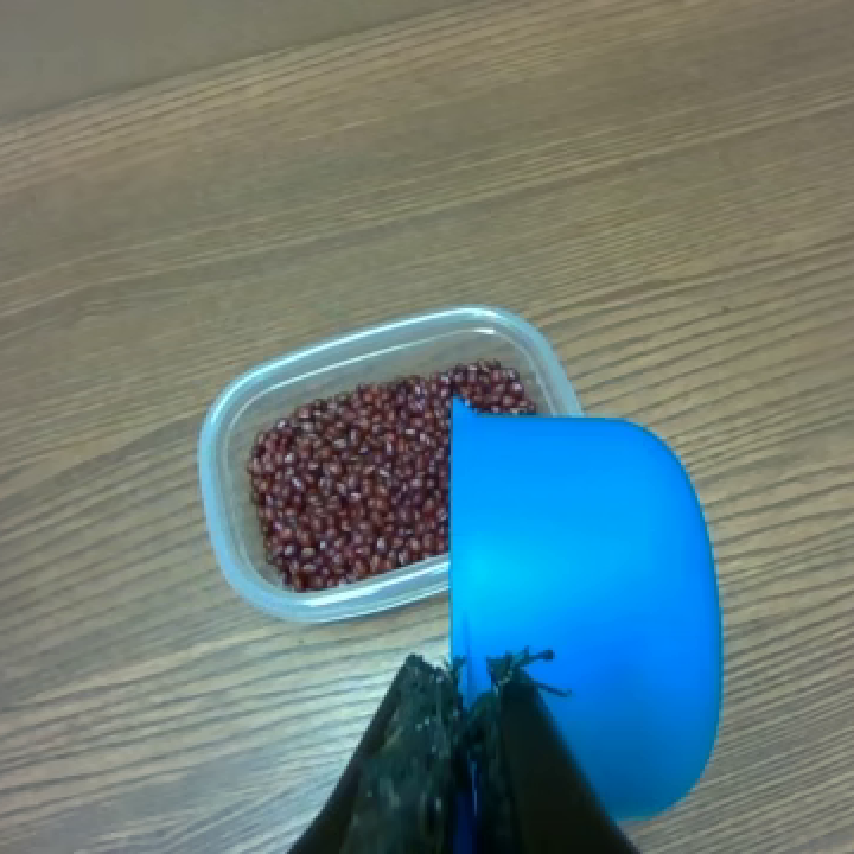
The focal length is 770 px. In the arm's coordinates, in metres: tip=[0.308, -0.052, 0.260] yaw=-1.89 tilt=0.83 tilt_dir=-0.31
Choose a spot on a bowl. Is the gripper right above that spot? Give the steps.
Bowl: at (425, 342)
Spot straight below the gripper: (493, 738)
Offset right in the picture ≈ -0.032 m
Offset up in the picture ≈ 0.166 m
Picture right, in the arm's axes = (cos(yaw), sin(yaw)) = (cos(-1.89), sin(-1.89)) = (-0.314, -0.949)
Picture up, in the arm's axes = (-sin(yaw), cos(yaw)) = (0.949, -0.314)
Move = offset right · picture right + offset up · picture up = -0.032 · (-0.314, -0.949) + 0.166 · (0.949, -0.314) = (0.168, -0.022) m
Target = tip + move = (0.308, -0.052) + (0.168, -0.022) = (0.476, -0.074) m
Length of the move = √(0.168² + (-0.022)²) = 0.169 m
Lined up (within 0.02 m)? 0.169 ≥ 0.02, so no
